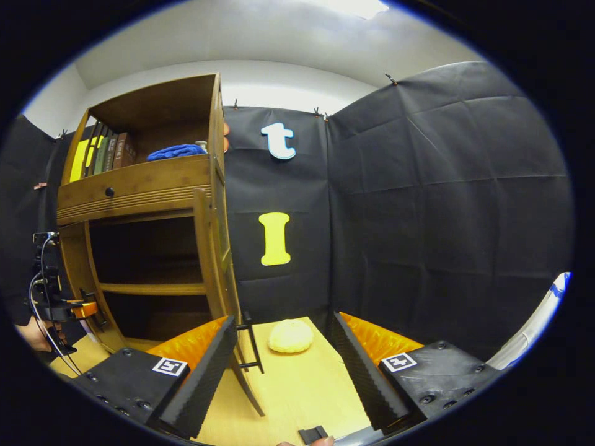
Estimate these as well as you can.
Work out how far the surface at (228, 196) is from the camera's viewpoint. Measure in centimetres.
The distance from the camera to the surface at (228, 196) is 95.3 cm.
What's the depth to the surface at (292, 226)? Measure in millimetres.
From the lens, the surface at (292, 226) is about 1092 mm away.
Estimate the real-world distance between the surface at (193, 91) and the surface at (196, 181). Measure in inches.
Taking depth into account, the surface at (193, 91) and the surface at (196, 181) are 17.9 in apart.
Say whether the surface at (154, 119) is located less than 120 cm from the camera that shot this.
yes
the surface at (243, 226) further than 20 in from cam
yes
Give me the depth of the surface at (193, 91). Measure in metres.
The distance between the lens and the surface at (193, 91) is 0.485 m.
